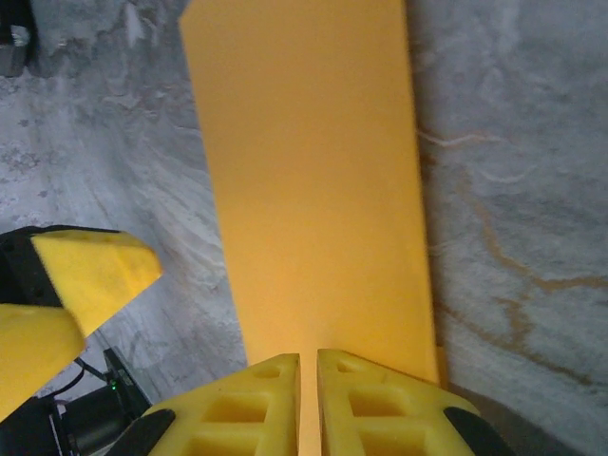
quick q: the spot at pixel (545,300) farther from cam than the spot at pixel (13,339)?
no

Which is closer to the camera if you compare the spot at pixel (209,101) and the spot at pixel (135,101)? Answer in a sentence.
From the camera's viewpoint, the closer of the spot at pixel (209,101) and the spot at pixel (135,101) is the spot at pixel (209,101).

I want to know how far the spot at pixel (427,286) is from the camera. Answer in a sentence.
The depth of the spot at pixel (427,286) is 77 mm.

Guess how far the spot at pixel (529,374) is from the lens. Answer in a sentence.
The camera sees the spot at pixel (529,374) at a depth of 66 mm.

